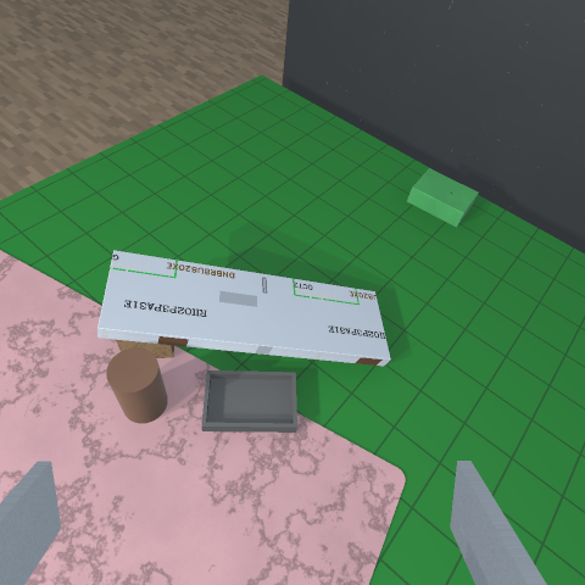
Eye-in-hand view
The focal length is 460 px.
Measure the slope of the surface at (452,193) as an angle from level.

0°

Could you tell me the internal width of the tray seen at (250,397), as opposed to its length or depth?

4.1 centimeters

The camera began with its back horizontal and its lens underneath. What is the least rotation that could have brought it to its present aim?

37°

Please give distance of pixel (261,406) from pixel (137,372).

10.3 centimeters

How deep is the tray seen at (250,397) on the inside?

0.8 centimeters

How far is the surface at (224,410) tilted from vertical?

90°

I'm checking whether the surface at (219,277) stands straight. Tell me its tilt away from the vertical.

76°

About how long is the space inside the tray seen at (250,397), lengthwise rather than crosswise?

6.6 centimeters

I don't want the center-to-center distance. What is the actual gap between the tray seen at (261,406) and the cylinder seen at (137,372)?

2.9 centimeters

